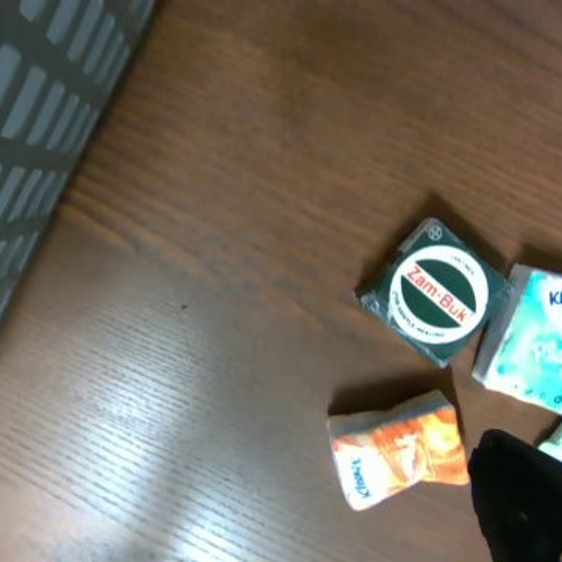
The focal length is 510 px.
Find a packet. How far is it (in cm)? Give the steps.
Pixel: (395, 445)
Endpoints: (336, 465), (458, 435)
Size in the image = √((458 − 336)² + (465 − 435)²) = 126 px
Physical size ≈ 7.1 cm
Distance = focal length × physical size / size in the image = 510 × 7.1 / 126 = 28.7 cm
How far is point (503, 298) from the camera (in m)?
0.289
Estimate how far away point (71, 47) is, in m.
0.200
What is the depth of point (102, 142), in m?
0.317
